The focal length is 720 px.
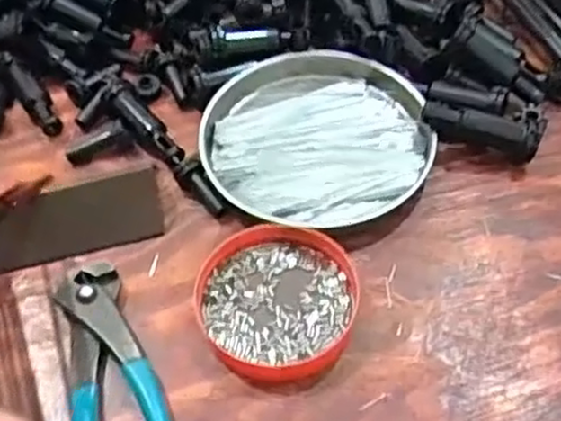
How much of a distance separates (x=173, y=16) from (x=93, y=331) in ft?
0.75

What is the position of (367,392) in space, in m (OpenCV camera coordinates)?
(0.041, 0.086, 0.341)

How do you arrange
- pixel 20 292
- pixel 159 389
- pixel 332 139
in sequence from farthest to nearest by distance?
pixel 332 139
pixel 20 292
pixel 159 389

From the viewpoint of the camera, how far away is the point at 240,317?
36.3cm

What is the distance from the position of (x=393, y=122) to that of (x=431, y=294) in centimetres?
12.1

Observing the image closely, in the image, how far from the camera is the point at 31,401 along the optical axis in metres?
0.35

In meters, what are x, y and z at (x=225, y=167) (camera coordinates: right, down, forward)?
(-0.032, -0.025, 0.418)

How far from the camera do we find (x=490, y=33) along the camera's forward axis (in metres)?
0.47

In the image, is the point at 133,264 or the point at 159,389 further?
the point at 133,264

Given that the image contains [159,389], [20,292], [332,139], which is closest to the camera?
[159,389]

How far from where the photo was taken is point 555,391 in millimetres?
342

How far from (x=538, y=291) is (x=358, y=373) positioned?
0.11m

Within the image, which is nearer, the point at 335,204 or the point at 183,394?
the point at 183,394

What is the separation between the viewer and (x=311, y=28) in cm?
49.4

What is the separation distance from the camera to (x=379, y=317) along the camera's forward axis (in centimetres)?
36.7

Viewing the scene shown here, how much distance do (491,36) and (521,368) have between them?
0.723ft

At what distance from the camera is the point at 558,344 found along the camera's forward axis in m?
0.36

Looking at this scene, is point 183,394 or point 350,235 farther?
point 350,235

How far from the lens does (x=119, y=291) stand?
376 mm

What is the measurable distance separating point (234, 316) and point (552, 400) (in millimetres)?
157

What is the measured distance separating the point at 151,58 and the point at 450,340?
263 millimetres

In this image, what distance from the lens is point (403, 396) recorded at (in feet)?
1.11

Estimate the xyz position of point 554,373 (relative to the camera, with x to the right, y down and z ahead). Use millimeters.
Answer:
(132, 78, 348)
